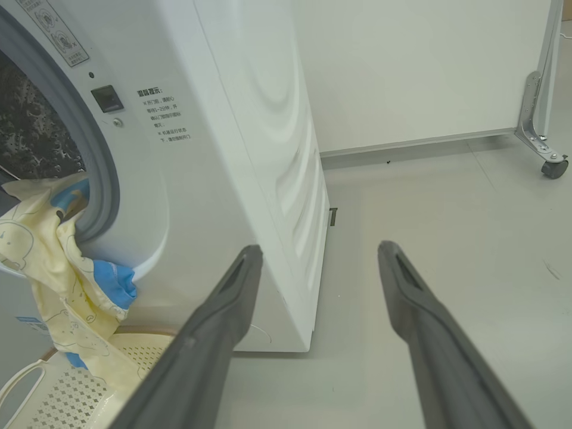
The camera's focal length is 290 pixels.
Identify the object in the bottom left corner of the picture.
It is a cream-colored plastic basket with holes in it.
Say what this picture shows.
A gripper's two dark fingers point toward a pale floor beside a white front-loading washing machine with yellow and blue fabric hanging out of its door opening.
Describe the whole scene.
A white front-loading laundry machine stands on the left, with a yellow patterned cloth with blue parts spilling from its round opening toward a cream perforated basket. Two dark gripper fingers reach in from the bottom of the view over a smooth, pale grey-green floor. Behind them is a white panel on a metal stand with a black caster at the right.
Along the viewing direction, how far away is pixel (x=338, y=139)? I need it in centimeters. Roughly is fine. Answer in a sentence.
It's 89 cm away.
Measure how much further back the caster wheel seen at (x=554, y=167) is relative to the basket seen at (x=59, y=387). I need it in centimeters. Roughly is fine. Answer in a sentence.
Depth difference is 15 cm.
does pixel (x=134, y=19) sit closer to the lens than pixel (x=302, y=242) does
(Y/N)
Y
